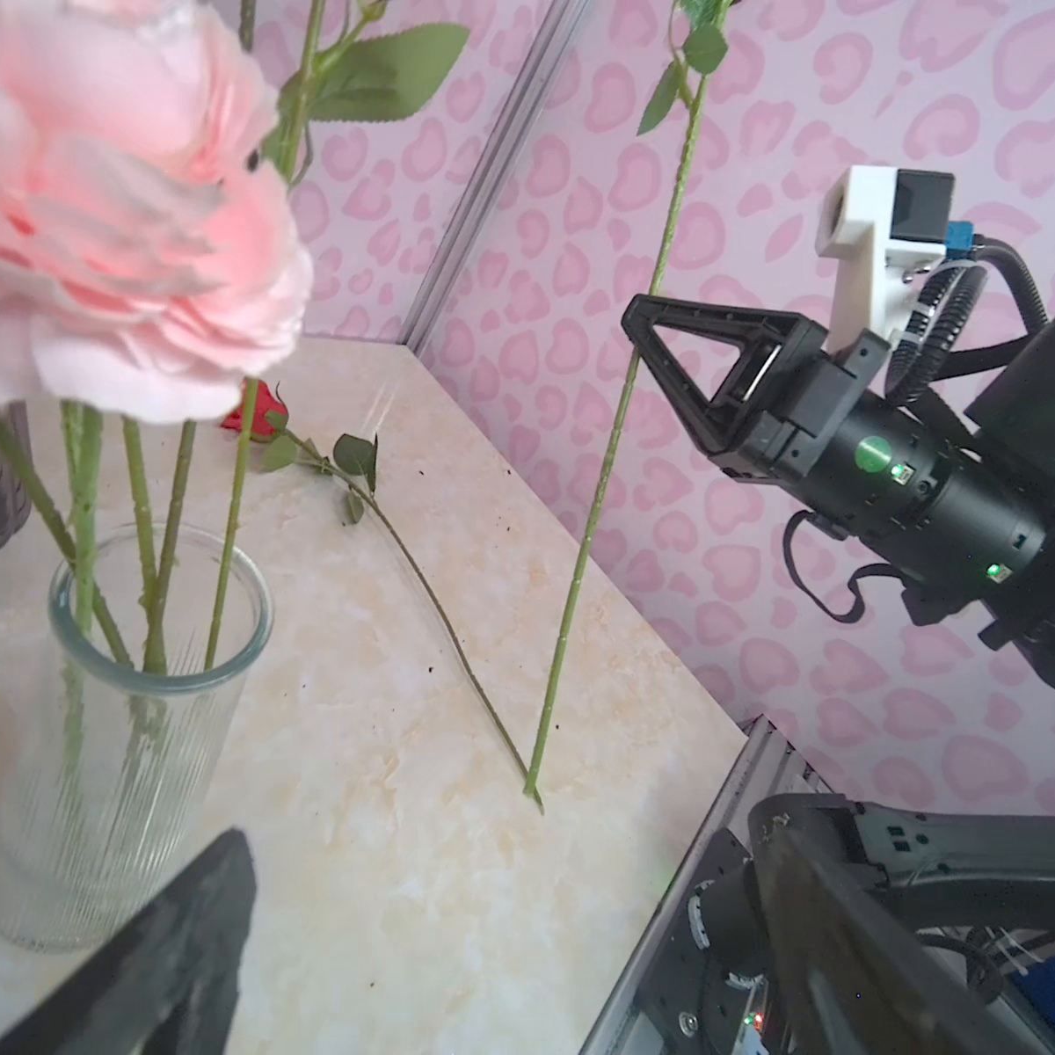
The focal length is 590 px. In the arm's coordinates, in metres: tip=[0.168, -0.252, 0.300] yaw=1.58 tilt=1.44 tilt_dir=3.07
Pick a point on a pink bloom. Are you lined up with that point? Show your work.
Pink bloom: at (25, 141)
Spot straight below the gripper: below the picture
Gap right in the picture ≈ -0.098 m
Gap up in the picture ≈ 0.043 m
Picture right, in the arm's axes = (cos(yaw), sin(yaw)) = (cos(1.58), sin(1.58)) = (-0.009, 1.000)
Picture up, in the arm's axes = (-sin(yaw), cos(yaw)) = (-1.000, -0.009)
Move = gap right × picture right + gap up × picture up = -0.098 × (-0.009, 1.000) + 0.043 × (-1.000, -0.009) = (-0.042, -0.098) m
Target = tip + move = (0.168, -0.252) + (-0.042, -0.098) = (0.126, -0.350) m
Length of the move = √((-0.042)² + (-0.098)²) = 0.107 m
Lined up (within 0.02 m)? 0.107 ≥ 0.02, so no
